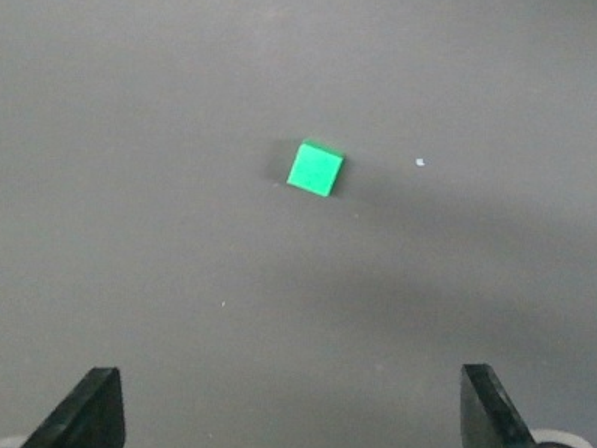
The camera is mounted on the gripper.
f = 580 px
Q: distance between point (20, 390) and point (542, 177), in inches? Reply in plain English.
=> The 3D distance between point (20, 390) and point (542, 177) comes to 21 inches.
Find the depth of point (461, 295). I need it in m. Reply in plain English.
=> Measured from the camera, point (461, 295) is 0.53 metres away.
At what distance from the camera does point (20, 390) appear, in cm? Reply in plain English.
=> Point (20, 390) appears at a camera distance of 60 centimetres.
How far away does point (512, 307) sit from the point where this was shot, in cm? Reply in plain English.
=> Along the camera's viewing axis, point (512, 307) is 53 centimetres out.
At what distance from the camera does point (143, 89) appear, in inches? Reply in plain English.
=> Point (143, 89) lies at roughly 20 inches from the camera.
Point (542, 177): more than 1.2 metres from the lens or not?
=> No.
